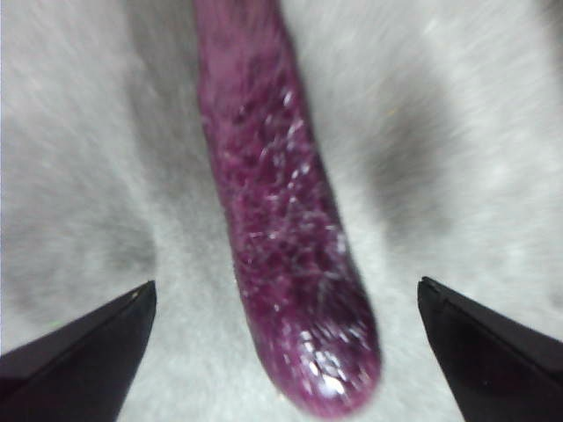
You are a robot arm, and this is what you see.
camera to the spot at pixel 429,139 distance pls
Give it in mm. 150 millimetres
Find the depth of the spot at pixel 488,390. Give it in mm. 97 millimetres
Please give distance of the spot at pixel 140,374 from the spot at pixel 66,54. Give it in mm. 115 millimetres
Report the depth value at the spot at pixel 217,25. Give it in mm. 112 millimetres
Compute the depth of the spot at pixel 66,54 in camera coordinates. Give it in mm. 135 millimetres
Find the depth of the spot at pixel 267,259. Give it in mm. 115 millimetres
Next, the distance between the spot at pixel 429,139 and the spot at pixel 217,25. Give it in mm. 86 millimetres
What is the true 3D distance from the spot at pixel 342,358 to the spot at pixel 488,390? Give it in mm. 38 millimetres
